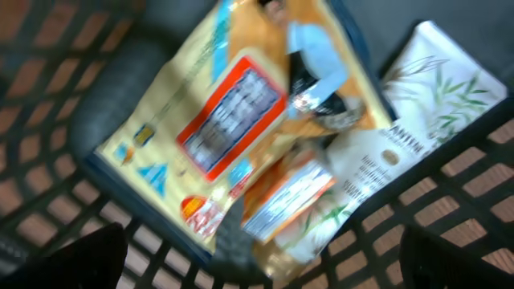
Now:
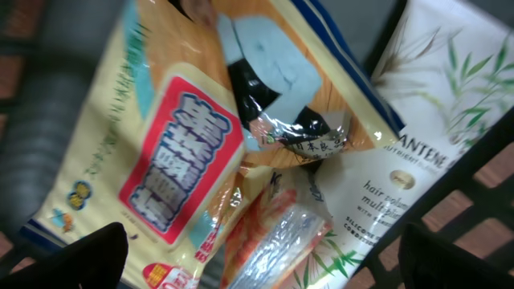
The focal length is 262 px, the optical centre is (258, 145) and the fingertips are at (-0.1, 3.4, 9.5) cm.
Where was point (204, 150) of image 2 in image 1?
[254, 112]
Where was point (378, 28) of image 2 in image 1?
[390, 48]
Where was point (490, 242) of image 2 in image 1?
[437, 213]
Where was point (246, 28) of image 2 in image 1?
[305, 31]
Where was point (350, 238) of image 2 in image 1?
[346, 195]
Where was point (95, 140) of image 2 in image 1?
[169, 93]
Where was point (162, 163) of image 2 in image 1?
[218, 118]
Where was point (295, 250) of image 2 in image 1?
[306, 196]
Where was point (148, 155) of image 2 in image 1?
[208, 110]
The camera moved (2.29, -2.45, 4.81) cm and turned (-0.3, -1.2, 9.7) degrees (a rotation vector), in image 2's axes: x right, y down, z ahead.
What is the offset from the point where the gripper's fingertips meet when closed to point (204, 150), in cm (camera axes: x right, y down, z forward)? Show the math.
Same point in image 1: (254, 112)
Lens distortion: small
With the camera's turn undone = (254, 112) rotated by (0.3, 1.2, -9.7) degrees = (254, 111)
Parallax in x = 254 - 204 = 50 px
Pixels from centre = 254 - 258 = -4 px
Depth = (focal length * move right - pixels from centre * move ahead) / parallax = (262 * 2.29 - (-4) * 4.81) / 50 = (599.98 - (-19.24)) / 50 = 619.22 / 50 = 12.4 cm
Right of the camera = (x - centre x) * depth / focal length = (204 - 258) * 12.4 / 262 = -2.6 cm
Down from the camera = (y - centre y) * depth / focal length = (150 - 145) * 12.4 / 262 = 0.2 cm
Offset = (right, down, depth) - fingertips = (-2.6, 0.2, 12.4) - (-0.1, 3.4, 9.5) = (-2.5, -3.2, 2.9) cm
Between the fingers? no
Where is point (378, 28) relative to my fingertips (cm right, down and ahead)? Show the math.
Same point in image 1: (390, 48)
Lens distortion: small
With the camera's turn undone = (390, 48) rotated by (0.3, 1.2, -9.7) degrees = (379, 24)
Parallax in y = 24 - 28 = -4 px, too small to triangulate
Depth ≈ 13.3 cm
Right of the camera = (x - centre x) * depth / focal length = (378 - 258) * 13.3 / 262 = 6.1 cm
Down from the camera = (y - centre y) * depth / focal length = (28 - 145) * 13.3 / 262 = -5.9 cm
Offset = (right, down, depth) - fingertips = (6.1, -5.9, 13.3) - (-0.1, 3.4, 9.5) = (6.2, -9.3, 3.8) cm
Between the fingers? no
